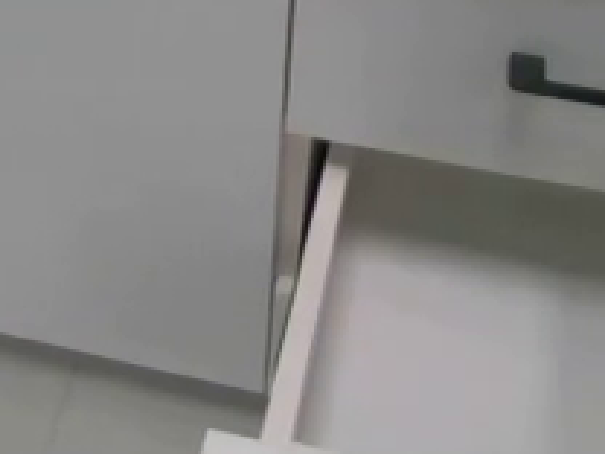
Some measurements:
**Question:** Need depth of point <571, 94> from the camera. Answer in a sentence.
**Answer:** In this image, the depth of point <571, 94> is roughly 59.1 cm.

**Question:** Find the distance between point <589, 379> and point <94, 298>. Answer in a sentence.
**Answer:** Point <589, 379> and point <94, 298> sit about 46.7 cm from each other.

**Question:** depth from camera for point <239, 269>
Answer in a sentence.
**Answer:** The camera is separated from point <239, 269> by 86.9 cm.

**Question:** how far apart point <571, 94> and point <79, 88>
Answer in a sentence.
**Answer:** The segment joining point <571, 94> and point <79, 88> has a length of 34.3 cm.

